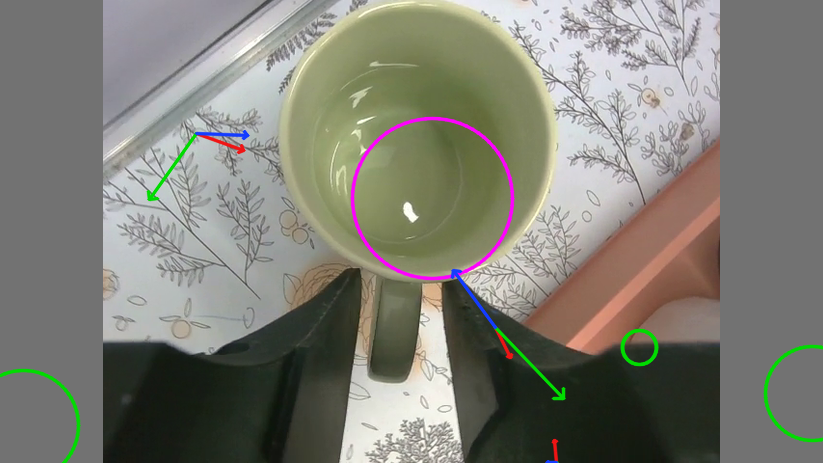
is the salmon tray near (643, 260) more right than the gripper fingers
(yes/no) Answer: yes
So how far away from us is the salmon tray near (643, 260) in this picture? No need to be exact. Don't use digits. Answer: eighteen centimetres
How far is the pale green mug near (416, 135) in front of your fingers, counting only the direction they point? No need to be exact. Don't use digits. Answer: seven centimetres
